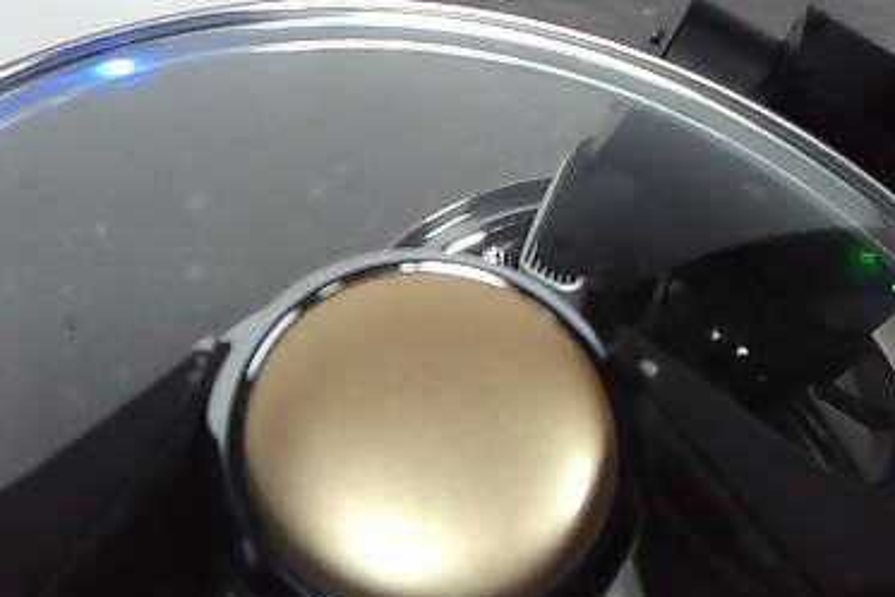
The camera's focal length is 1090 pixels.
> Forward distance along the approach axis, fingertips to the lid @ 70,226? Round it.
About 6 centimetres.
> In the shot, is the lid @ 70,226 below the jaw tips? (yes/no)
No.
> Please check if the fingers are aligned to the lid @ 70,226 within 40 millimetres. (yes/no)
No
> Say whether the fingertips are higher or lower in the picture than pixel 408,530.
The fingertips are higher in the picture.
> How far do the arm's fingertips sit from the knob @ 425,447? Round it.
Close to 3 centimetres.
